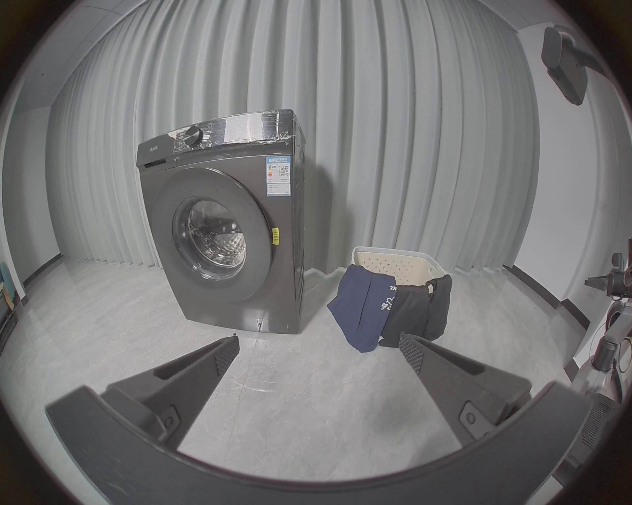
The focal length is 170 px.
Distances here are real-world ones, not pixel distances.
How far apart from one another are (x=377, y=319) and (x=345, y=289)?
0.159 metres

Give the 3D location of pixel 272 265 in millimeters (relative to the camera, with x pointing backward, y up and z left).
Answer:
(-556, -43, 144)

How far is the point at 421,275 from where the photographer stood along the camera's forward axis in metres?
0.746

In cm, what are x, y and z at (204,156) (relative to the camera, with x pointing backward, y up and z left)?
(-40.1, 27.6, 32.2)

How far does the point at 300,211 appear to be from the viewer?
67.2 centimetres

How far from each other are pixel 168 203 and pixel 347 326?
0.767 meters

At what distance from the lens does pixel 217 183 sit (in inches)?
16.08

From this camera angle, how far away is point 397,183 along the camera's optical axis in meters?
0.924

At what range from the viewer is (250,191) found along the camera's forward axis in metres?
0.453

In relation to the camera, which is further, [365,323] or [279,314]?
[279,314]

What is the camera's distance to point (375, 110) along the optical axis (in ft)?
2.431

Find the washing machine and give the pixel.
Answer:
(224, 224)

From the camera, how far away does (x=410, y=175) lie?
0.965 meters

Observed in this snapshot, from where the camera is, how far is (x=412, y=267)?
0.772 meters

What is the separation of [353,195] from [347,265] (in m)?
0.488

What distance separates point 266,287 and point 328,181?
671 mm

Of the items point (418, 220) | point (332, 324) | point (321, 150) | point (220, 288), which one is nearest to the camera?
point (220, 288)

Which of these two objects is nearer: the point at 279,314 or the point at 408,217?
the point at 279,314
